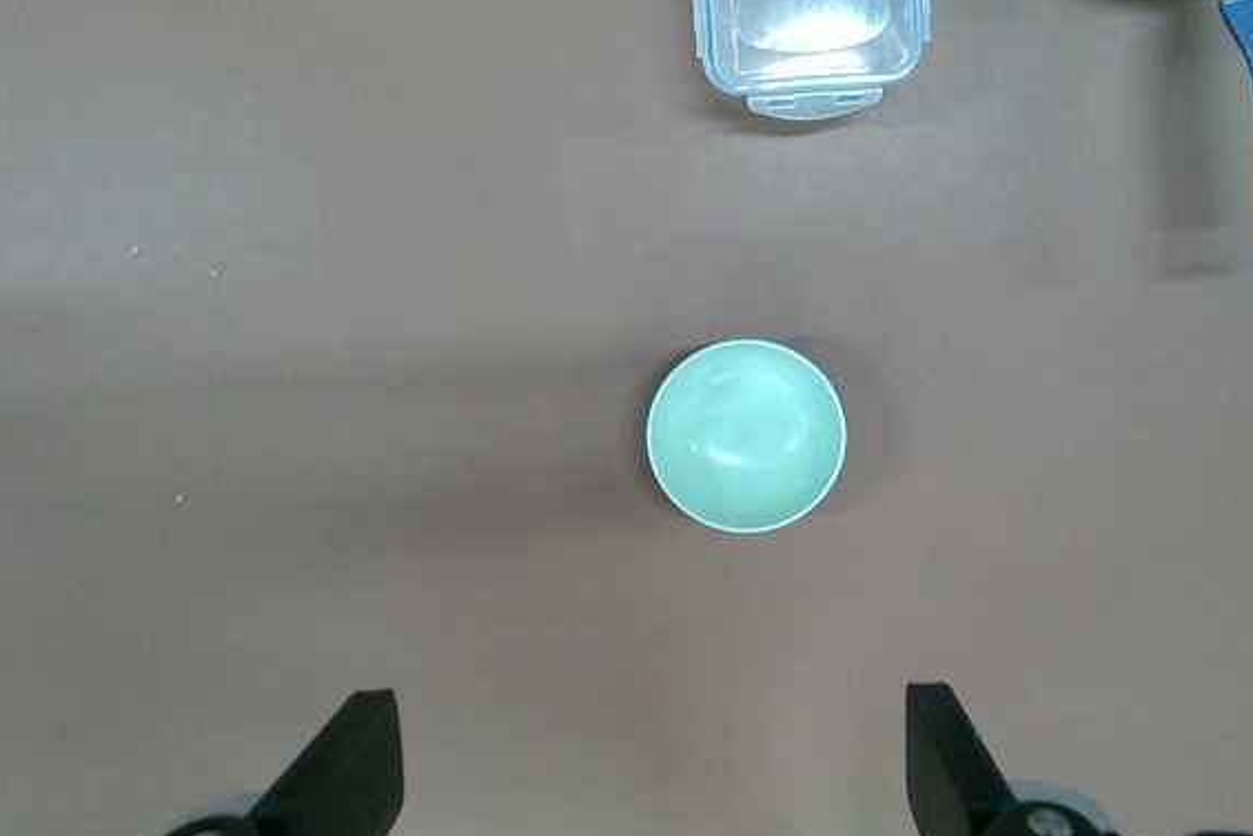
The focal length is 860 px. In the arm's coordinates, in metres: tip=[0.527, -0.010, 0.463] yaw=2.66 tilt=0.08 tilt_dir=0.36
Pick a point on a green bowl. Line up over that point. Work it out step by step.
Green bowl: pixel (746, 431)
Going straight down, the gripper lands at: (724, 363)
Error right in the picture ~ 0.015 m
Error up in the picture ~ -0.050 m
Picture right, in the arm's axes = (cos(yaw), sin(yaw)) = (cos(2.66), sin(2.66)) = (-0.886, 0.463)
Picture up, in the arm's axes = (-sin(yaw), cos(yaw)) = (-0.463, -0.886)
Move = error right * picture right + error up * picture up = 0.015 * (-0.886, 0.463) + (-0.050) * (-0.463, -0.886) = (0.010, 0.051) m
Goal = tip + move = (0.527, -0.010) + (0.010, 0.051) = (0.537, 0.041) m
Distance to move = sqrt(0.010**2 + 0.051**2) = 0.052 m
Lined up to begin with (within 0.02 m)? 0.052 >= 0.02, so no
